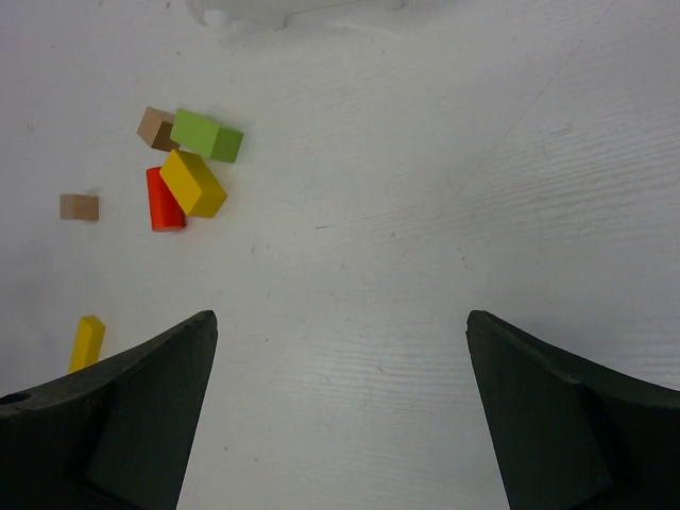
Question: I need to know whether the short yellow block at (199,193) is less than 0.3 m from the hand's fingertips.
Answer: Yes.

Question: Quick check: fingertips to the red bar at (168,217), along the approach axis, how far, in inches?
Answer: 6.1 in from the fingertips.

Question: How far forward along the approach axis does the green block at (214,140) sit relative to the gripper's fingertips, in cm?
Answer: Estimated 16.9 cm.

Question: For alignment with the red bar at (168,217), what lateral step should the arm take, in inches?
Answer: About 5.5 in left, I think.

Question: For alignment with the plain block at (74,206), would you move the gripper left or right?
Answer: Left, as far as I can tell.

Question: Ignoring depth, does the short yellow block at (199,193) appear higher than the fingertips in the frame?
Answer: Yes.

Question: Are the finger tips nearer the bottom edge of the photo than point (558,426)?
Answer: No.

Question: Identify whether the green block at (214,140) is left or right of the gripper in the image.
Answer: That's left.

